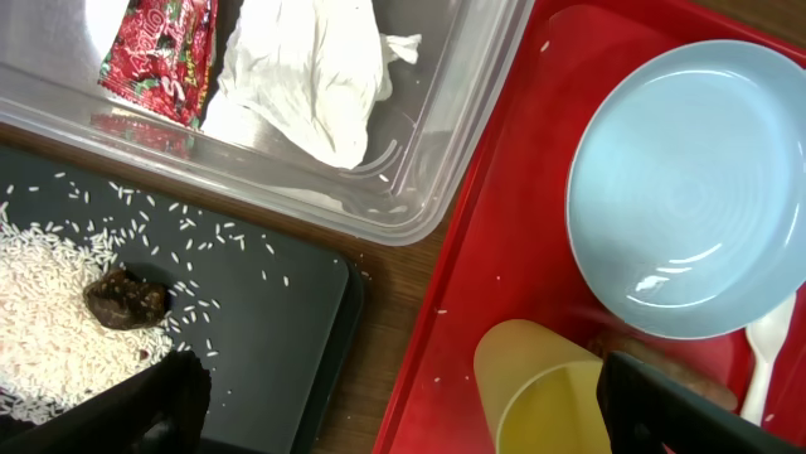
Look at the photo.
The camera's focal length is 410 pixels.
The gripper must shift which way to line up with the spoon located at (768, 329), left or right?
right
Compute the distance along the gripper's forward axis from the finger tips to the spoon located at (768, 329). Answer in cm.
15.3
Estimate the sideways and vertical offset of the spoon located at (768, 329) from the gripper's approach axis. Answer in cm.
25.5 to the right, then 11.6 down
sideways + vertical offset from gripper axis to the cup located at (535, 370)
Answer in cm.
6.3 to the right, then 7.3 down
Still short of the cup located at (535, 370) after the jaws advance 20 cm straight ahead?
no
